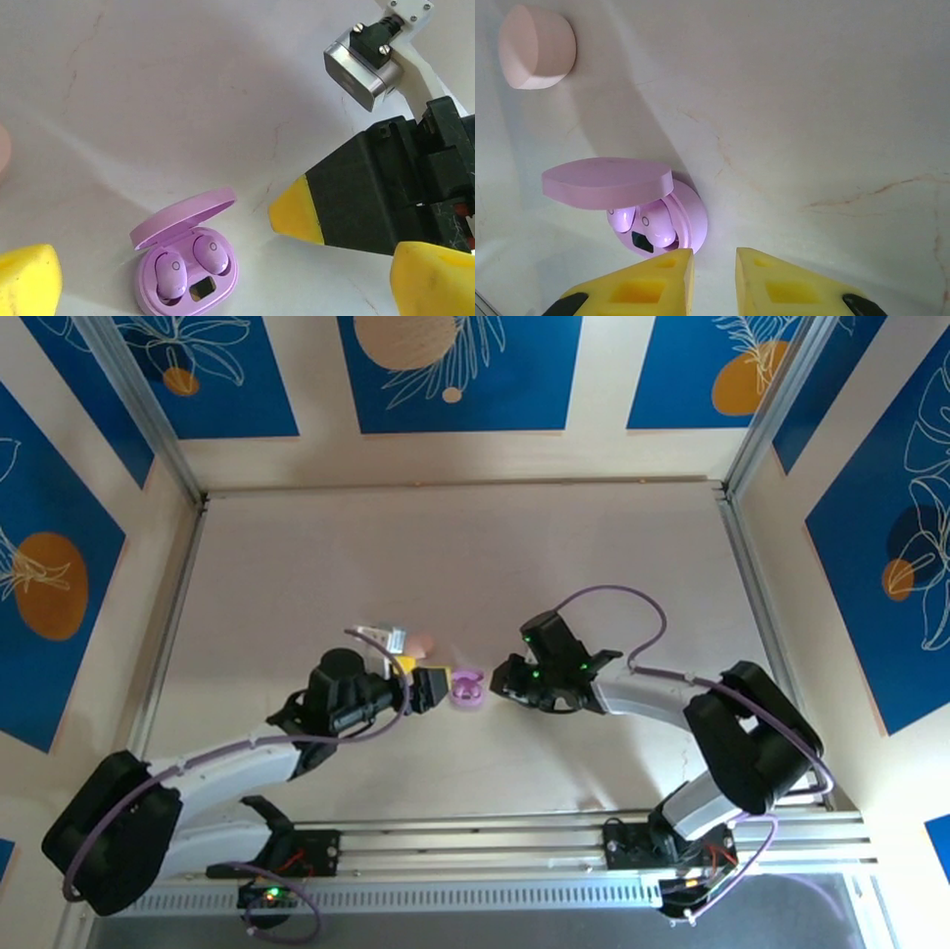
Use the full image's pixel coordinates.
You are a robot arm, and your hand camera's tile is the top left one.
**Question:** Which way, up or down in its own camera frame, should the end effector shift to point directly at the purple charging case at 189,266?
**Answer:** down

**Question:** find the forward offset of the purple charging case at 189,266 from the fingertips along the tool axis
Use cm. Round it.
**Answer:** about 8cm

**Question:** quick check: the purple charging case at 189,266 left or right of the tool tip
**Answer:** left

